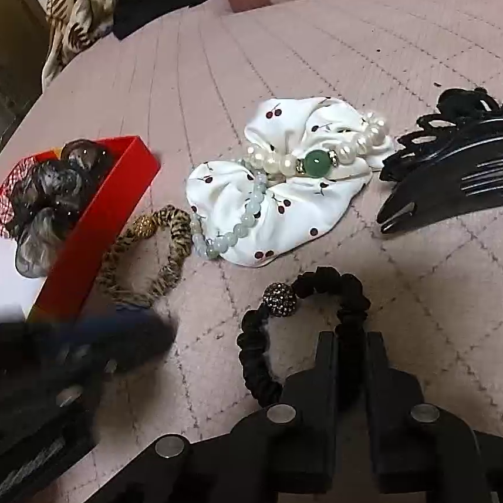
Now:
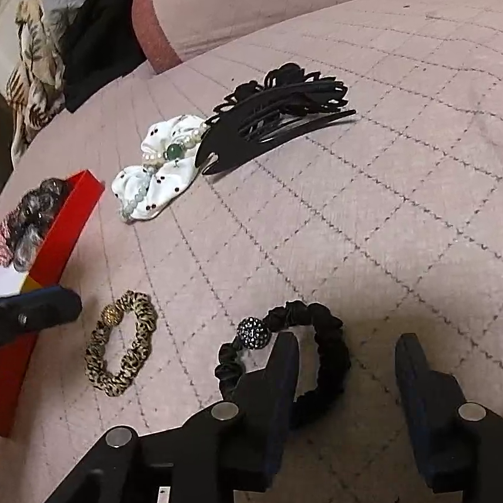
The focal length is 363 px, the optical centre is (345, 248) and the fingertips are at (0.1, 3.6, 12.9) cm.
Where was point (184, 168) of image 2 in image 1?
[331, 199]
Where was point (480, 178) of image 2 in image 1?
out of view
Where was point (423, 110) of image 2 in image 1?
out of view
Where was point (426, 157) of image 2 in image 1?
out of view
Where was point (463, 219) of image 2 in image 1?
out of view
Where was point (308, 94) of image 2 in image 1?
out of view
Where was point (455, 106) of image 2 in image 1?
out of view
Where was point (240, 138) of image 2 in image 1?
[460, 188]
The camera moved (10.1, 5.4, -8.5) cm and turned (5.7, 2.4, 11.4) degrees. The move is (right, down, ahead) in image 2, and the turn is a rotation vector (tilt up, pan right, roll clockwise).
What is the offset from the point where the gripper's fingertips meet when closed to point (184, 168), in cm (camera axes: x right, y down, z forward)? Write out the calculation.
Match in image 1: (331, 199)
Lens distortion: too large to triangulate
Estimated depth ~ 23.5 cm
Right of the camera ~ -11.5 cm
Down from the camera ~ -5.7 cm
Offset = (right, down, depth) - fingertips = (-11.5, -5.7, 23.5) - (0.1, 3.6, 12.9) = (-11.6, -9.3, 10.6) cm
Between the fingers? no
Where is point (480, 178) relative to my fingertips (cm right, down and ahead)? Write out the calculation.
Match in image 1: out of view, so can't triangulate
Estimated depth ~ 15.8 cm
Right of the camera ~ 6.3 cm
Down from the camera ~ -3.3 cm
Offset = (right, down, depth) - fingertips = (6.3, -3.3, 15.8) - (0.1, 3.6, 12.9) = (6.2, -6.9, 2.9) cm
Between the fingers? no
